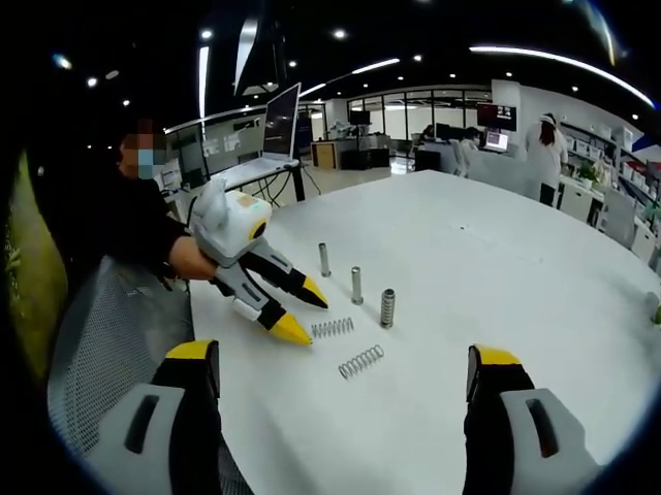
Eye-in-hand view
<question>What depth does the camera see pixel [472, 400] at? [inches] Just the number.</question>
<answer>2.4</answer>
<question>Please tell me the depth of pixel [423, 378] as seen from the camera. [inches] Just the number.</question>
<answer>7.7</answer>
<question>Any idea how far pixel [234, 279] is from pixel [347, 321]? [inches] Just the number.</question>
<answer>6.0</answer>
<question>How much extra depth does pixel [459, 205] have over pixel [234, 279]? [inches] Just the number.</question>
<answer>15.8</answer>
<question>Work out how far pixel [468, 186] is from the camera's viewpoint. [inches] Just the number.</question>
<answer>32.4</answer>
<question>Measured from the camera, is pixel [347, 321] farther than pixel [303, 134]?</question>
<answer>No</answer>
